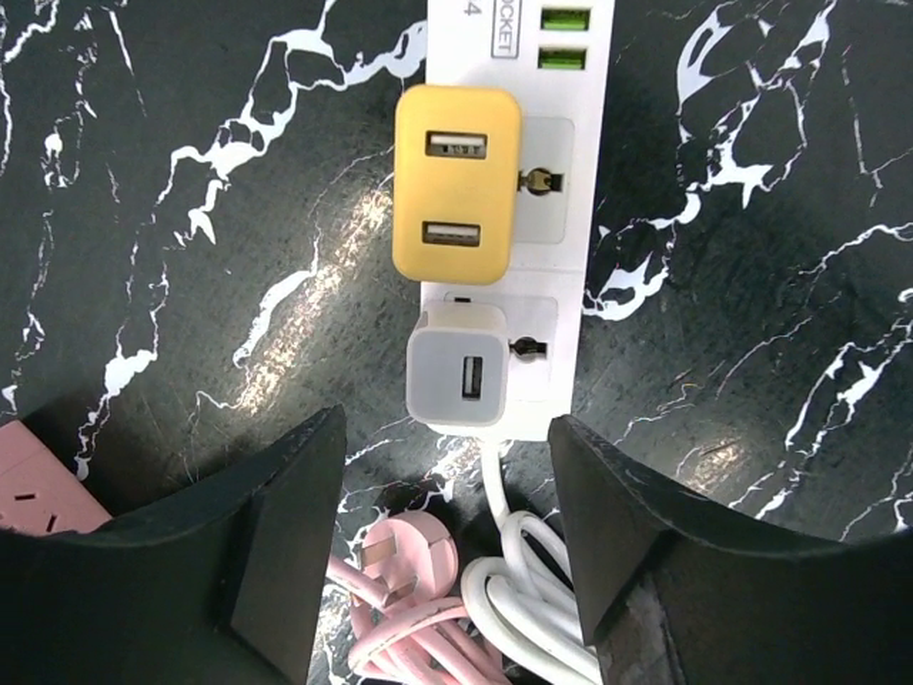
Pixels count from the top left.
Estimate the true distance between the yellow USB plug @ x=458, y=134 and the white socket strip @ x=482, y=42. (Unit: mm) My estimate is 49 mm.
Along its longest axis, how long is the yellow USB plug @ x=458, y=134, in mm? Roughly 39 mm.
Work out which of the white socket strip @ x=482, y=42 and the yellow USB plug @ x=458, y=134 is closer to the camera. The yellow USB plug.
the yellow USB plug @ x=458, y=134, width
(Unit: mm) I'd estimate 26 mm.
